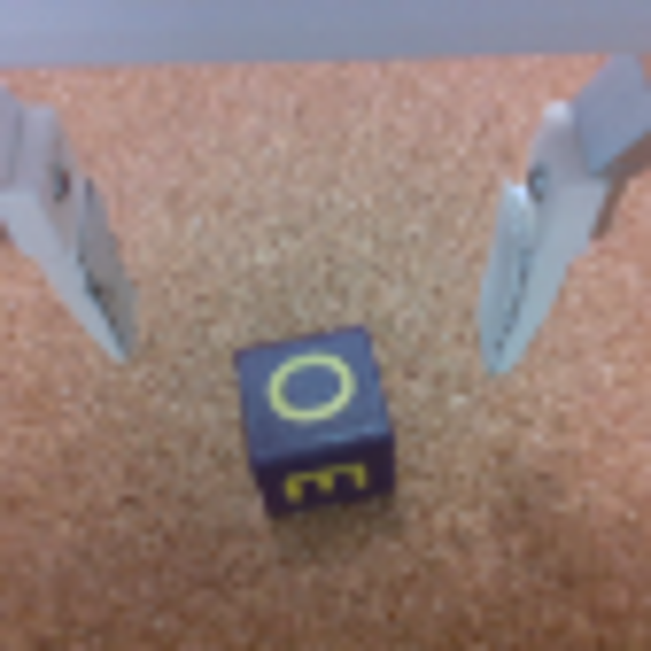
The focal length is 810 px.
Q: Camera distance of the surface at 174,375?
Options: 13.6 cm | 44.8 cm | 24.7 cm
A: 24.7 cm
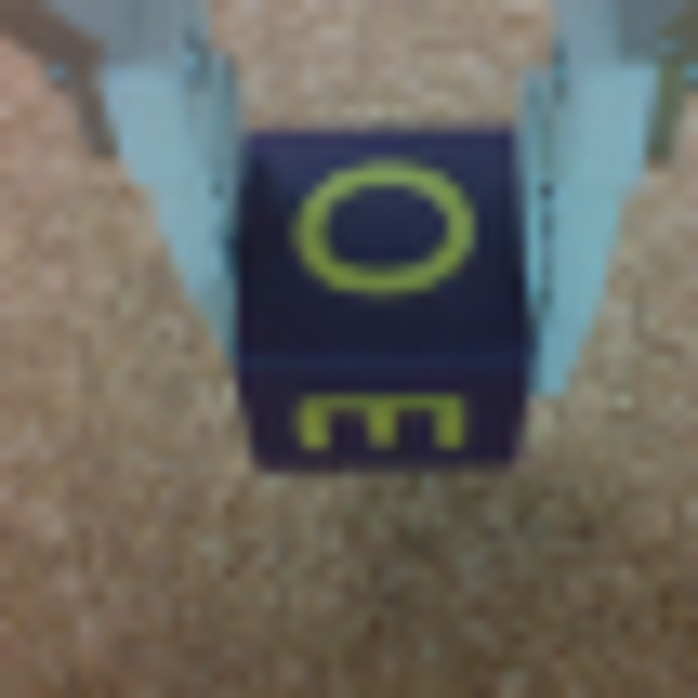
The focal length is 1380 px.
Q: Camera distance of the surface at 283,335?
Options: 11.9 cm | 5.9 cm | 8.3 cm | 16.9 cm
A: 16.9 cm
